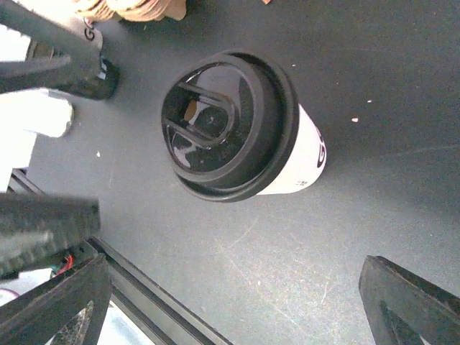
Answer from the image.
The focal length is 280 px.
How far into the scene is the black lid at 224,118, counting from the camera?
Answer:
149 mm.
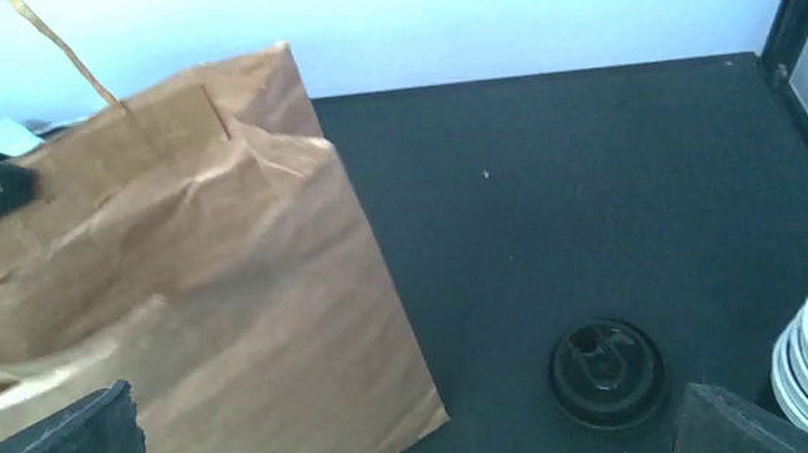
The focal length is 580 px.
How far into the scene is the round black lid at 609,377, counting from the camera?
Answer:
417 mm.
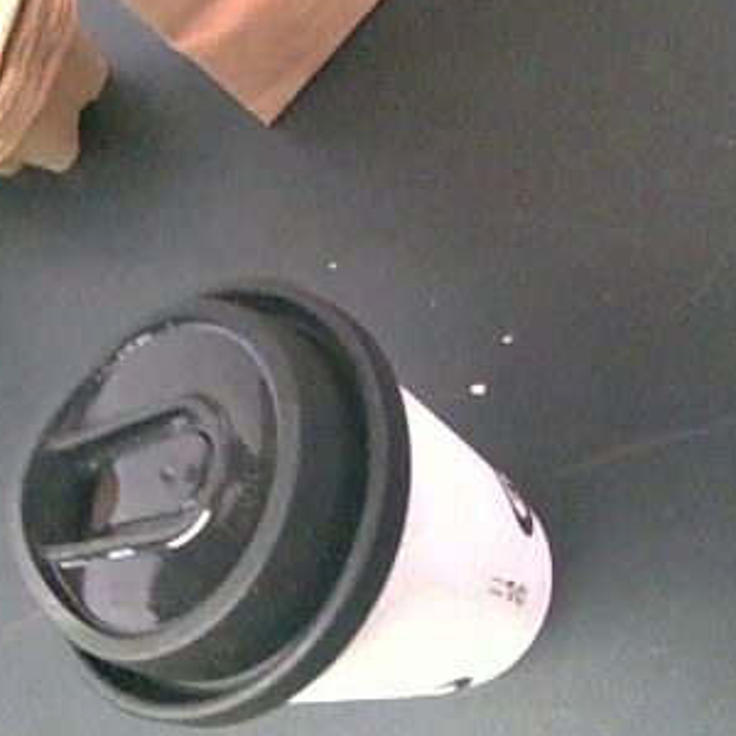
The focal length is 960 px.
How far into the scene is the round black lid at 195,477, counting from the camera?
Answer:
180 mm.
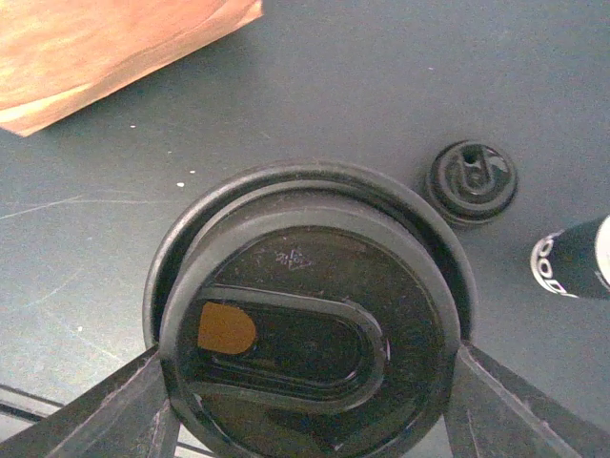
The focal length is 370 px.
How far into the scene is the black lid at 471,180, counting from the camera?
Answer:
358 mm.
